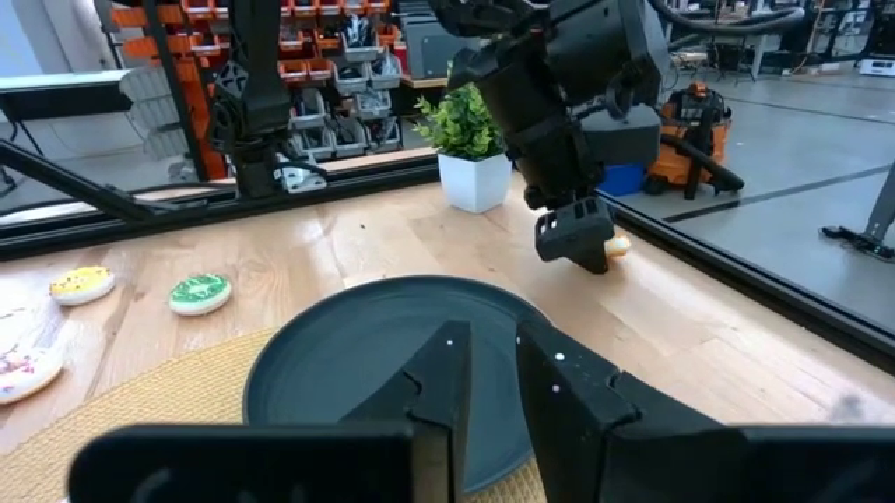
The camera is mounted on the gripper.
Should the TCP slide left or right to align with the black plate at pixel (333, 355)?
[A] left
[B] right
[A] left
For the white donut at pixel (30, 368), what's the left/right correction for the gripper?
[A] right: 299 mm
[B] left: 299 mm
[B] left: 299 mm
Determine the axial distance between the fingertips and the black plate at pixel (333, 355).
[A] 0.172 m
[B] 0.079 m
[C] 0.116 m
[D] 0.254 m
[A] 0.172 m
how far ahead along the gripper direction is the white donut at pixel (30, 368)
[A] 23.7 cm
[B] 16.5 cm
[B] 16.5 cm
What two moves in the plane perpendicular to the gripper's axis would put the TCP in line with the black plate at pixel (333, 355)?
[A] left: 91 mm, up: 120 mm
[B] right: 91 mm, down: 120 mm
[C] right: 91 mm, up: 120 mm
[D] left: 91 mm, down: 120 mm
[D] left: 91 mm, down: 120 mm
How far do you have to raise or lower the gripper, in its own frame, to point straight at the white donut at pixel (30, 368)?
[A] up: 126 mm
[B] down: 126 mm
[B] down: 126 mm
